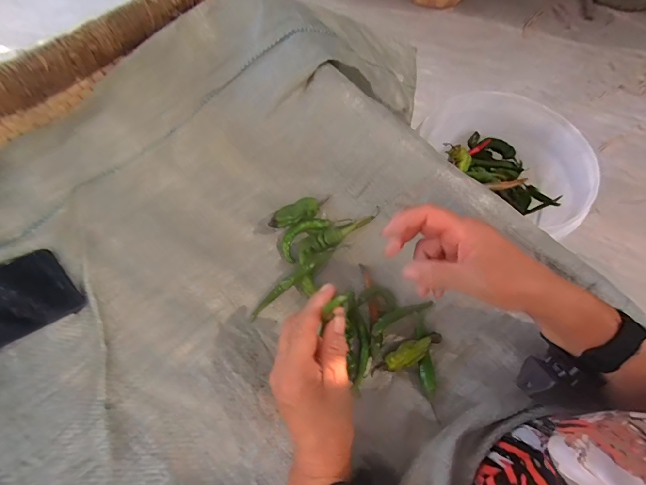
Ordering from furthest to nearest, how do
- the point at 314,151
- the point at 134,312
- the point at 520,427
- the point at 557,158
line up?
1. the point at 557,158
2. the point at 314,151
3. the point at 134,312
4. the point at 520,427

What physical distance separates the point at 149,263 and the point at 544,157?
0.621m

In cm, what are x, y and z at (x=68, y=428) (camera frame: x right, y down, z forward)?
(-23.4, 17.2, 33.0)

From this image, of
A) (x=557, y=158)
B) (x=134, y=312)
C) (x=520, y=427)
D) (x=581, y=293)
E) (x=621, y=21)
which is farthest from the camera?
(x=621, y=21)

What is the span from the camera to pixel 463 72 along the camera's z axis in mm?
1331

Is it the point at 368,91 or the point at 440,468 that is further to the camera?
the point at 368,91

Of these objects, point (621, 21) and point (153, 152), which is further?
point (621, 21)

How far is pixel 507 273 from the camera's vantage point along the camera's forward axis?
28.4 cm

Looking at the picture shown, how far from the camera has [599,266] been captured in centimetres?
99.8

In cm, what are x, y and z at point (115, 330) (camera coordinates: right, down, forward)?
(-21.4, 9.0, 37.0)

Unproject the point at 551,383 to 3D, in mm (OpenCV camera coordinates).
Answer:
(194, 120, 304)

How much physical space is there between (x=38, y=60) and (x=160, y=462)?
398 mm

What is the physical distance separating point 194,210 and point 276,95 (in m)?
0.167

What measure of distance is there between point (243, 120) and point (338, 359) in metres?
0.301

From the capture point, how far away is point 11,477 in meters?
0.303

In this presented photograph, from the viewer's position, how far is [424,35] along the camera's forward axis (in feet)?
4.659

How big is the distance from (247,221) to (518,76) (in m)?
1.363

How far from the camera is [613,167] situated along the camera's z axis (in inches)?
46.03

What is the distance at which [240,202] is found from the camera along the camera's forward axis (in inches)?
18.03

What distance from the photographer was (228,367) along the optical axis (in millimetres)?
365

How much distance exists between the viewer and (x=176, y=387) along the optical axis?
1.171 ft

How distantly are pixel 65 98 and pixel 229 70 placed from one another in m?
0.180

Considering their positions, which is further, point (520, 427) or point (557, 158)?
point (557, 158)
